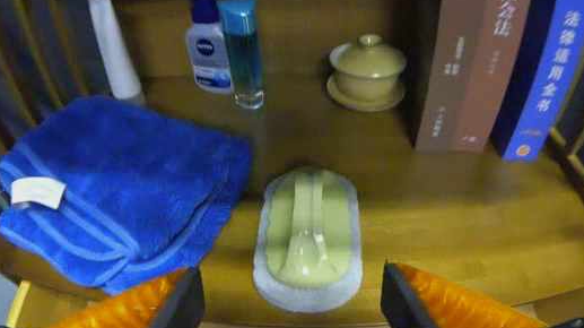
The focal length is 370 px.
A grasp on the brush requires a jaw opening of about 70 millimeters.
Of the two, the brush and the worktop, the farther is the worktop.
